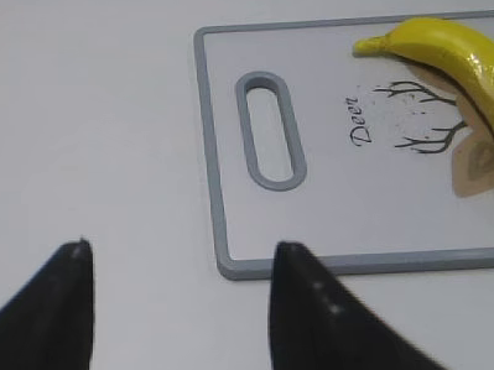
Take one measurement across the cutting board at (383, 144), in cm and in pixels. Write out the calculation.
True size ≈ 19.9 cm
Opposite edges: (206, 156), (493, 138)
Size in the image = sqrt((493 - 206)^2 + (156 - 138)^2) = 288 px
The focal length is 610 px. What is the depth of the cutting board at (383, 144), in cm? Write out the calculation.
Distance from the camera = focal length * true size / size in the image = 610 * 19.9 / 288 = 42.1 cm
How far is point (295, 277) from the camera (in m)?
0.10
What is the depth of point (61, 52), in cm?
51.8
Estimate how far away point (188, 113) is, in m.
0.46
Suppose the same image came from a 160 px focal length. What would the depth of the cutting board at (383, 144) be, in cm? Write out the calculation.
Distance from the camera = focal length * true size / size in the image = 160 * 19.9 / 288 = 11.1 cm
